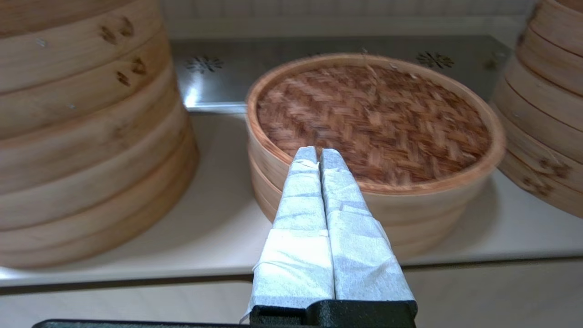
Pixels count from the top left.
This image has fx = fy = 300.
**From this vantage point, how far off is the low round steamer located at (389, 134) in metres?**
0.29

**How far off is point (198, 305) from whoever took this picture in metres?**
0.35

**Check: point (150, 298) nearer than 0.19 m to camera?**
No.

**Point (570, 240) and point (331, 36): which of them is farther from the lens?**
point (331, 36)

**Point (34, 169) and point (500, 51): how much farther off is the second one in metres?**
0.42

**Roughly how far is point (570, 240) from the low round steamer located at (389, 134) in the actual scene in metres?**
0.24

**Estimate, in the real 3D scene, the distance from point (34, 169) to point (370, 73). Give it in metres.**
0.37

